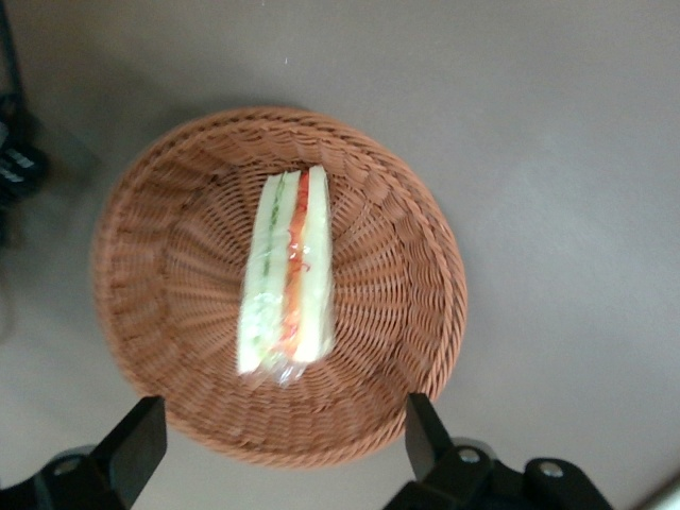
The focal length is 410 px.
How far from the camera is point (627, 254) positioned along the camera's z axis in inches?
12.89

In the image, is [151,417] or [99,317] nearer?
[151,417]

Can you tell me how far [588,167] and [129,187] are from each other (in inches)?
13.55

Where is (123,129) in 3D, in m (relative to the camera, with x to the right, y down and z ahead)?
(-0.184, -0.110, 0.344)

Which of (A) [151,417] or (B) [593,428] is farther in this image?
(B) [593,428]

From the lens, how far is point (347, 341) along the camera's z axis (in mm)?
356

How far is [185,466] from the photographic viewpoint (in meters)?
0.436

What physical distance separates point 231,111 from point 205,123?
21 mm

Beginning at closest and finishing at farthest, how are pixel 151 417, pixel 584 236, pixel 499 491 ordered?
1. pixel 499 491
2. pixel 151 417
3. pixel 584 236

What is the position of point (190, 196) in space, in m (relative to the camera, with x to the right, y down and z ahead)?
(-0.125, -0.053, 0.338)

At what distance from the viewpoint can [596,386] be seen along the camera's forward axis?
0.361m

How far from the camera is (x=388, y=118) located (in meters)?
0.319

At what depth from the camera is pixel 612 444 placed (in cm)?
37.4

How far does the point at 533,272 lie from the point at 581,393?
0.407 ft

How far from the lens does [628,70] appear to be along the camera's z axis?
293 millimetres

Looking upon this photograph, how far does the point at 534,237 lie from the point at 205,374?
1.032 ft

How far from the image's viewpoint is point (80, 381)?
42.1 cm

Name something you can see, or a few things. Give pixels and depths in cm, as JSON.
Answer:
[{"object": "basket", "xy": [425, 228], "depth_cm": 28.1}]
